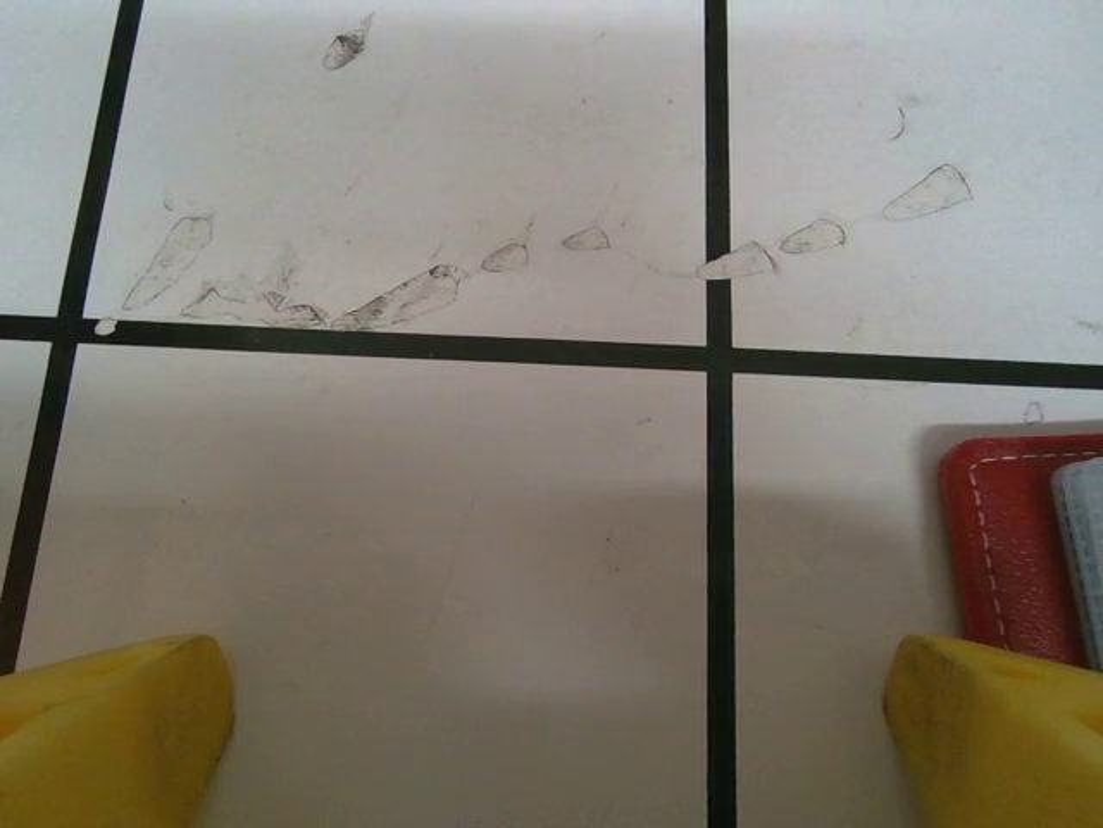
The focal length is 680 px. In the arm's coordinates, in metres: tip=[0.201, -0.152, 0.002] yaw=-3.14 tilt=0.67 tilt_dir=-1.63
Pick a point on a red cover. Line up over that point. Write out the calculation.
Red cover: at (1005, 535)
Where the gripper would land: (558, 665)
Offset right in the picture ≈ 0.063 m
Offset up in the picture ≈ 0.018 m
Picture right, in the arm's axes = (cos(yaw), sin(yaw)) = (cos(-3.14), sin(-3.14)) = (-1.000, -0.002)
Picture up, in the arm's axes = (-sin(yaw), cos(yaw)) = (0.002, -1.000)
Move = offset right * picture right + offset up * picture up = 0.063 * (-1.000, -0.002) + 0.018 * (0.002, -1.000) = (-0.063, -0.018) m
Goal = tip + move = (0.201, -0.152) + (-0.063, -0.018) = (0.138, -0.170) m
Length of the move = sqrt((-0.063)^2 + (-0.018)^2) = 0.066 m
Lined up before the move (within 0.02 m)? 0.066 >= 0.02, so no
